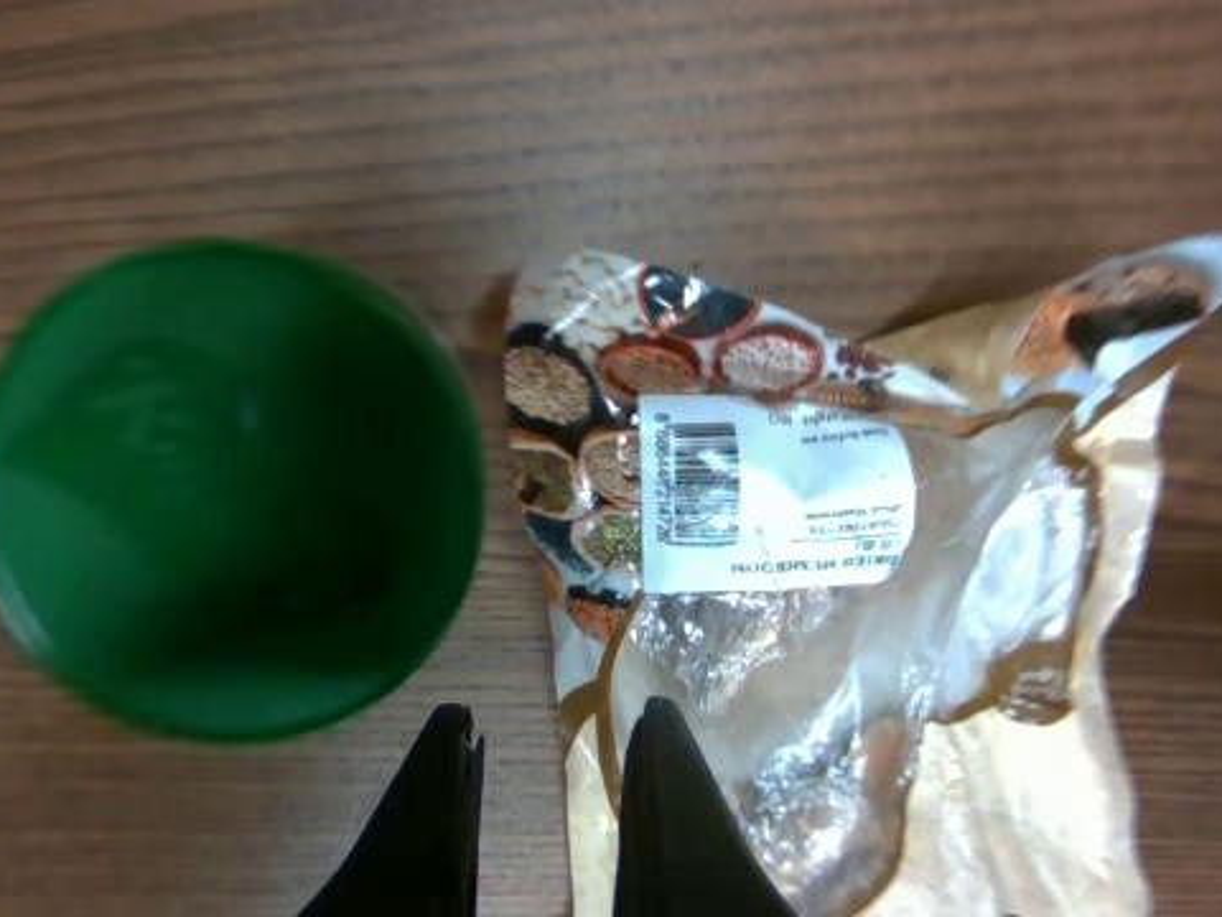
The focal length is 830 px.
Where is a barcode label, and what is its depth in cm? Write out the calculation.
Position in the image: (701, 441)
Endpoints: (705, 424), (705, 543)
Apparent size = 543 - 424 = 119 px
Real size: about 2.2 cm
Depth = focal length * real size / apparent size = 830 * 2.2 / 119 = 15.3 cm
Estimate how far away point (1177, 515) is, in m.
0.20
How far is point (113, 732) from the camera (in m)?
0.20
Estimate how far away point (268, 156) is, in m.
0.18
